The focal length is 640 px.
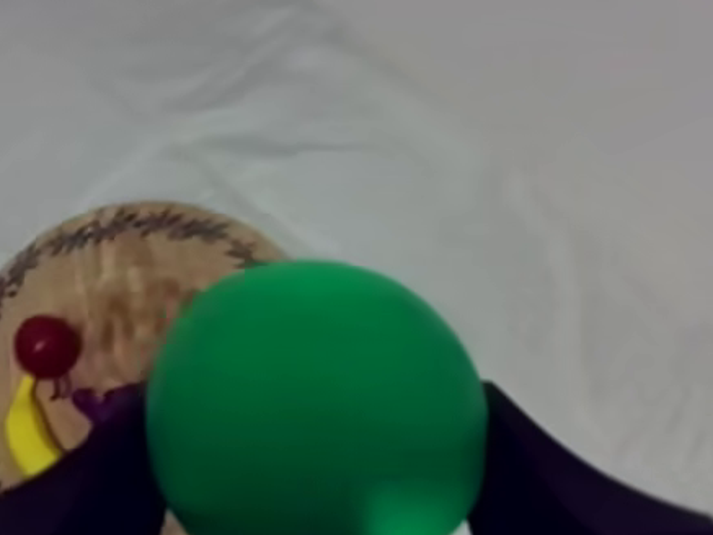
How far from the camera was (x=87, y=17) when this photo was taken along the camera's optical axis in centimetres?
54.5

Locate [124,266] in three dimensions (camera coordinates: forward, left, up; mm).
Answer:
(465, 177, 0)

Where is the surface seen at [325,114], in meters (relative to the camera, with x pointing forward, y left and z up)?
(0.530, 0.026, 0.130)

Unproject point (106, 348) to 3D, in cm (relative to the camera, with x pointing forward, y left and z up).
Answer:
(44.3, 18.5, -6.0)

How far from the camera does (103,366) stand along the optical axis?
437 mm

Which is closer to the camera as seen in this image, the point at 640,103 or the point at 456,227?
the point at 640,103

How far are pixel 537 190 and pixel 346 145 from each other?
0.167 meters

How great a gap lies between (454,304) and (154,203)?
0.812ft

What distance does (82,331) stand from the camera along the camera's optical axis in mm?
444

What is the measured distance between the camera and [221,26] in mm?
553

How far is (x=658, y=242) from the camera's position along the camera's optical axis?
1.619 ft

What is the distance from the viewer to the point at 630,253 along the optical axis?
1.677 feet

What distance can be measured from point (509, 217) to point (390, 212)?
0.100 meters

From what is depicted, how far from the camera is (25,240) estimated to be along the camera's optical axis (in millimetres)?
463

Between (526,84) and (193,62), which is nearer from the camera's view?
(526,84)

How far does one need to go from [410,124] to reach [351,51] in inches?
3.65

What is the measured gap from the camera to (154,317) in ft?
1.493

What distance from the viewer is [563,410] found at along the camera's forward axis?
1.511 feet

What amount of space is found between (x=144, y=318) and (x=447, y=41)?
332mm

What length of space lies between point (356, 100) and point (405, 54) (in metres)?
0.064

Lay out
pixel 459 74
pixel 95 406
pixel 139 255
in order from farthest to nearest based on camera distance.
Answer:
pixel 459 74
pixel 139 255
pixel 95 406

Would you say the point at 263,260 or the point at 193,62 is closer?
the point at 263,260

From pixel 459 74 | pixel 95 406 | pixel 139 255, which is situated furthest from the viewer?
pixel 459 74
